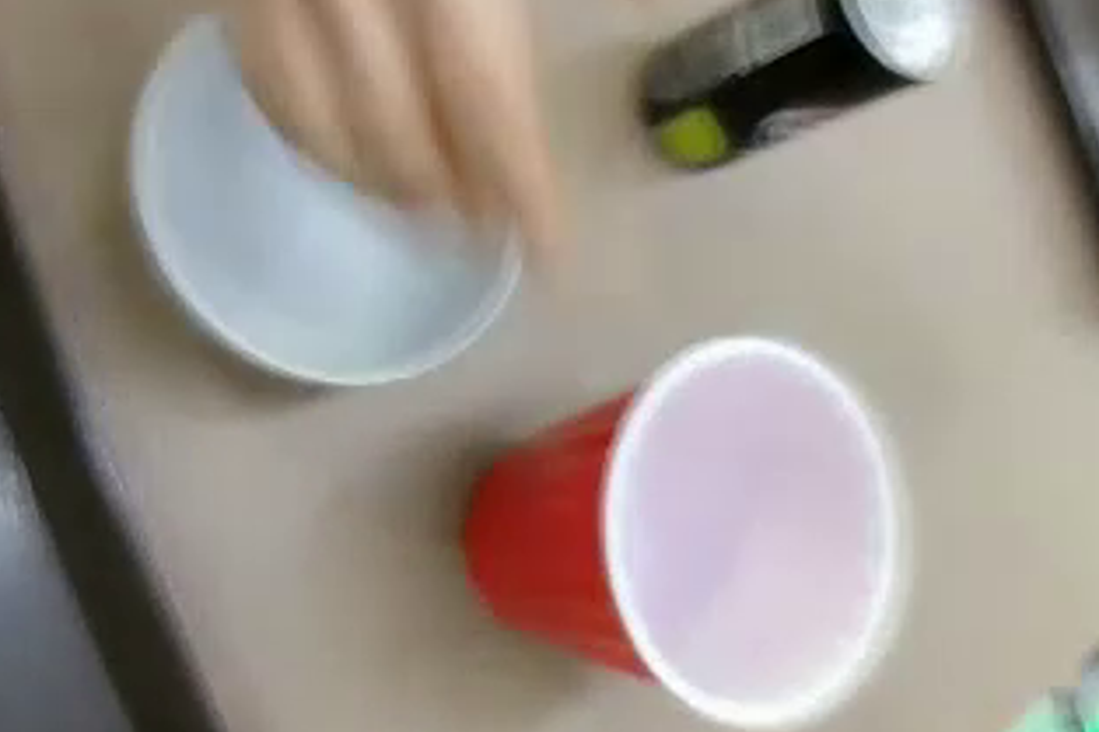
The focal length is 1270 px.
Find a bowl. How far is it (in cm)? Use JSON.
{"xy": [330, 285], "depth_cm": 35.5}
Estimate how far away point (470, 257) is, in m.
0.366
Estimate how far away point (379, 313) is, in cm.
35.5
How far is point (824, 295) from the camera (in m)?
0.475
